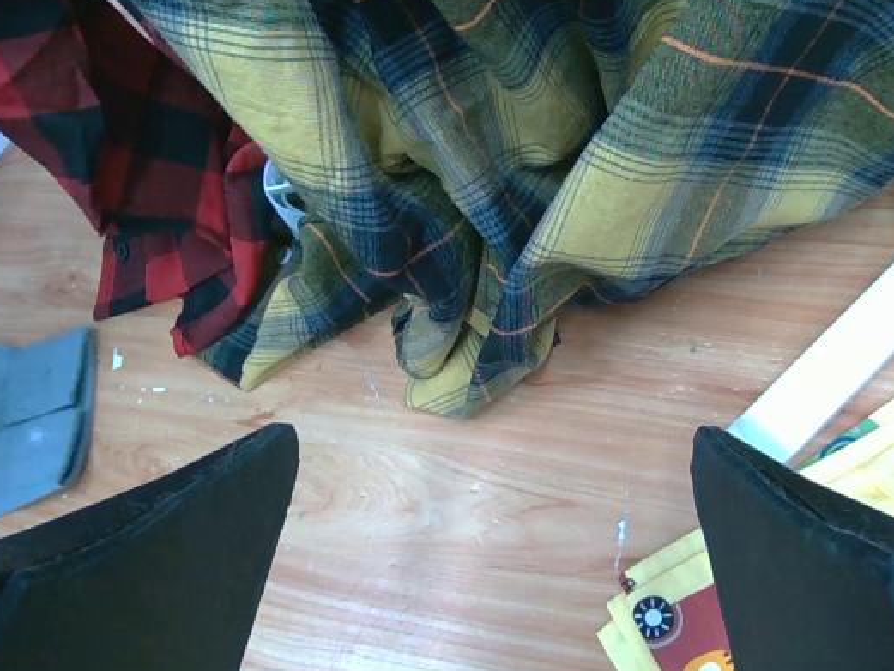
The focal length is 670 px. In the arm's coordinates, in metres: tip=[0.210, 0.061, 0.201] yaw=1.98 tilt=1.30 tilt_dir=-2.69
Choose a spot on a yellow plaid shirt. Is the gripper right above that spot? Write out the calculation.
Yellow plaid shirt: pixel (543, 138)
Spot straight below the gripper: (574, 562)
Offset right in the picture ≈ 0.002 m
Offset up in the picture ≈ 0.166 m
Picture right, in the arm's axes = (cos(yaw), sin(yaw)) = (cos(1.98), sin(1.98)) = (-0.398, 0.917)
Picture up, in the arm's axes = (-sin(yaw), cos(yaw)) = (-0.917, -0.398)
Move = offset right × picture right + offset up × picture up = 0.002 × (-0.398, 0.917) + 0.166 × (-0.917, -0.398) = (-0.153, -0.064) m
Target = tip + move = (0.210, 0.061) + (-0.153, -0.064) = (0.057, -0.003) m
Length of the move = √((-0.153)² + (-0.064)²) = 0.166 m
Lined up (within 0.02 m)? 0.166 ≥ 0.02, so no
